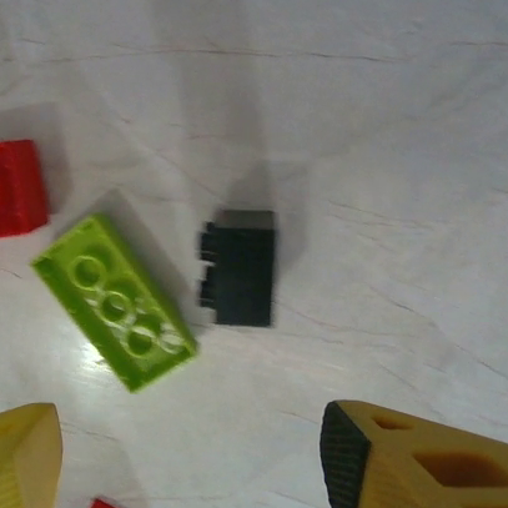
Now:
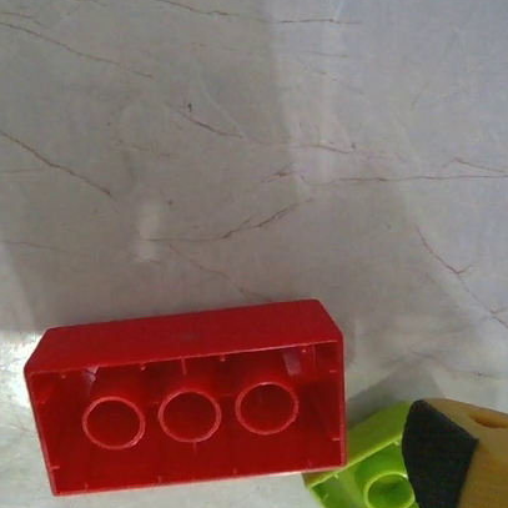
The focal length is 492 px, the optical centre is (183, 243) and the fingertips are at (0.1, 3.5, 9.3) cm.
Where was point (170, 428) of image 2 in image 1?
out of view
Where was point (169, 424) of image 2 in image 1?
out of view
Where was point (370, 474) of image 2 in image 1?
[69, 258]
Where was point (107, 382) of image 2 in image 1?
out of view
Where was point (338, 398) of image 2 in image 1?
[15, 187]
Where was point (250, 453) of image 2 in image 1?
out of view
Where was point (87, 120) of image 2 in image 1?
out of view
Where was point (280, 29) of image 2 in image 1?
out of view
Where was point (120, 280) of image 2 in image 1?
out of view
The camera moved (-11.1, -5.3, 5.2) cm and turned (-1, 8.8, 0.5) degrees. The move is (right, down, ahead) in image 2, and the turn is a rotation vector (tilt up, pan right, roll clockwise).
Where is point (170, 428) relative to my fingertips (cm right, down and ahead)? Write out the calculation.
Same point in image 1: out of view, so can't triangulate
Estimated depth ~ 10.2 cm
Right of the camera = (x - centre x) * depth / focal length = (170 - 183) * 10.2 / 492 = -0.3 cm
Down from the camera = (y - centre y) * depth / focal length = (428 - 243) * 10.2 / 492 = 3.8 cm
From the fingertips = (right, down, depth) - fingertips = (-0.3, 3.8, 10.2) - (0.1, 3.5, 9.3) = (-0.4, 0.3, 0.9) cm
If I closed now, would that point be between the fingertips? maybe
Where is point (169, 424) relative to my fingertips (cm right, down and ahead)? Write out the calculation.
Same point in image 1: out of view, so can't triangulate
Estimated depth ~ 10.2 cm
Right of the camera = (x - centre x) * depth / focal length = (169 - 183) * 10.2 / 492 = -0.3 cm
Down from the camera = (y - centre y) * depth / focal length = (424 - 243) * 10.2 / 492 = 3.8 cm
From the fingertips = (right, down, depth) - fingertips = (-0.3, 3.8, 10.2) - (0.1, 3.5, 9.3) = (-0.4, 0.3, 0.9) cm
If I closed now, would that point be between the fingertips? maybe
